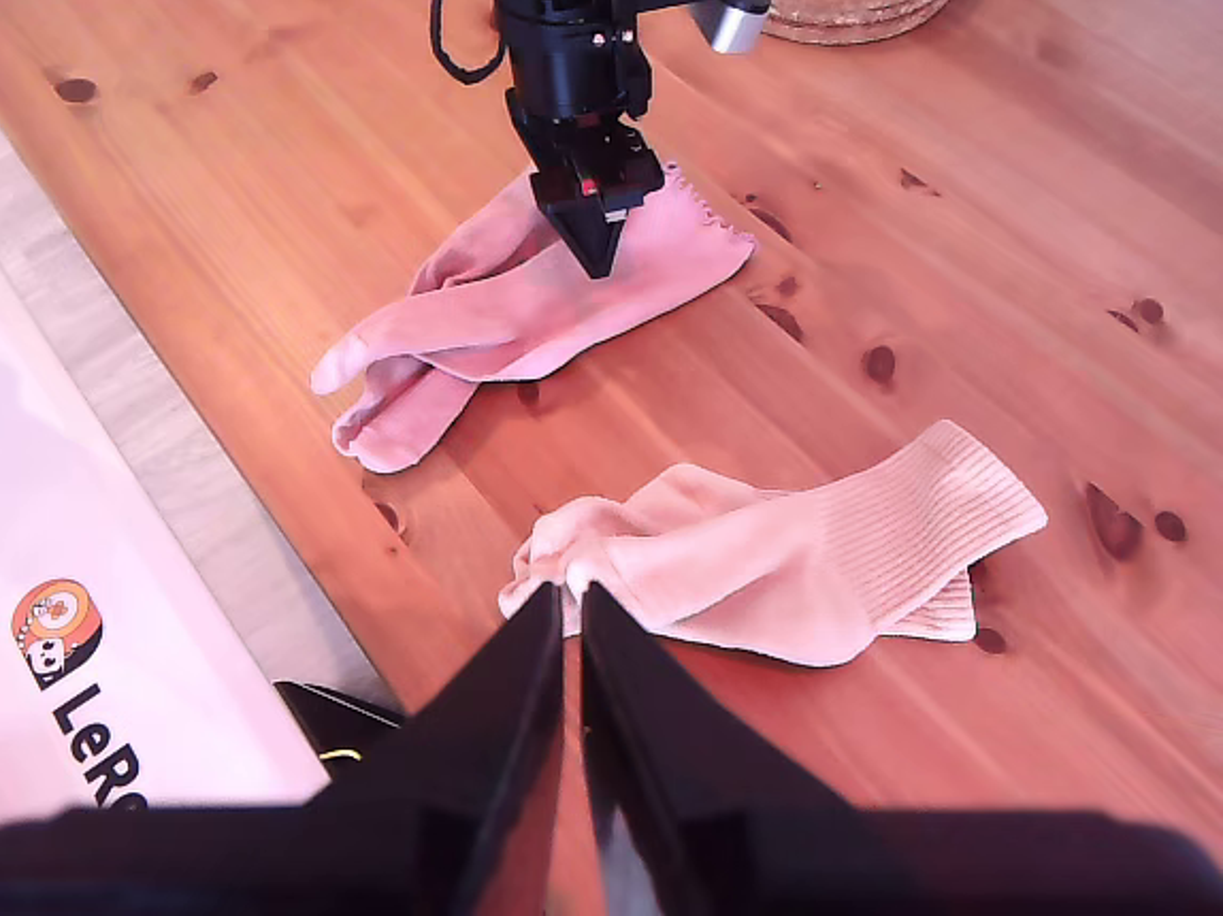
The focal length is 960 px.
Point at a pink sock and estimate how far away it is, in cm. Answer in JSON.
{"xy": [723, 563], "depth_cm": 39.3}
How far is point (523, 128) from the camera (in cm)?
47.9
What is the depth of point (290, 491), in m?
0.477
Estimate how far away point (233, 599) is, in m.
1.263
